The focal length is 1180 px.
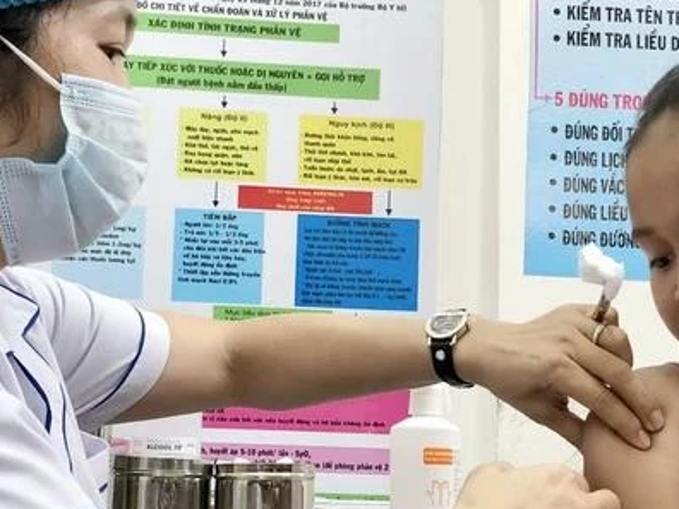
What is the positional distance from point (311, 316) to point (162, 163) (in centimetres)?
72

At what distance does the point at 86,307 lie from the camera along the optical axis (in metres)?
1.27

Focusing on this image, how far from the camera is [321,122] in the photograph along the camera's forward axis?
80.8 inches

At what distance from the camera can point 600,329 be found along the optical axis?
1.21 meters

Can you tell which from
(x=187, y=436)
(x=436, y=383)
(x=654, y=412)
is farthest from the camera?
(x=187, y=436)

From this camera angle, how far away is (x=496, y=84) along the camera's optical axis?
2009mm

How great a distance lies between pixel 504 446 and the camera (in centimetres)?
192

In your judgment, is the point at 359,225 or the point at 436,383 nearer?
the point at 436,383

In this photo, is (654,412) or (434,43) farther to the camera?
(434,43)

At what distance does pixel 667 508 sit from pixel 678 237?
243mm

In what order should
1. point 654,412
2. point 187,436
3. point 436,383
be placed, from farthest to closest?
point 187,436 → point 436,383 → point 654,412

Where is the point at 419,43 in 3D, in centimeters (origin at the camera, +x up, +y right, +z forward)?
(37, 14, 207)

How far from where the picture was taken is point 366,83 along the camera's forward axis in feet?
6.79

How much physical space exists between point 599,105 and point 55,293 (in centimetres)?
108

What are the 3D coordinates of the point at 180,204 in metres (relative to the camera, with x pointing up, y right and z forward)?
(0.08, -0.27, 2.01)

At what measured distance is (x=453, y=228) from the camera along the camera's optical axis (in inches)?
80.3

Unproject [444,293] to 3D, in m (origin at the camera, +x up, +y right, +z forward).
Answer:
(-0.07, 0.18, 2.03)

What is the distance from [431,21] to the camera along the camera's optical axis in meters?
2.08

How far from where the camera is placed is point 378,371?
1.33 meters

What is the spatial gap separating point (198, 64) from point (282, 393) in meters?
0.86

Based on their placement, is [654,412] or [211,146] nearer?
[654,412]

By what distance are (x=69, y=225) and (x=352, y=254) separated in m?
1.08

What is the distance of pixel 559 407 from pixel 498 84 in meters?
0.90
